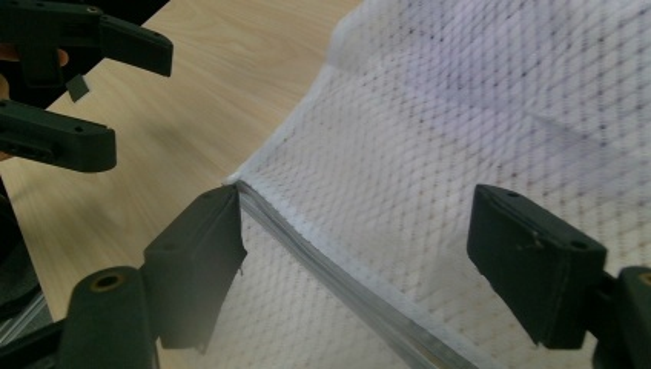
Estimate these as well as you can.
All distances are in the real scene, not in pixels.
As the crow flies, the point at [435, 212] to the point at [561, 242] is 92 millimeters.
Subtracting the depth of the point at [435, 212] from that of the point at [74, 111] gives 188 millimeters.
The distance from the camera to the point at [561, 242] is 66 millimeters.
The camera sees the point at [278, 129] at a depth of 233 millimeters.
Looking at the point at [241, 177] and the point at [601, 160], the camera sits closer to the point at [601, 160].
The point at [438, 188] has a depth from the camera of 164 millimeters.
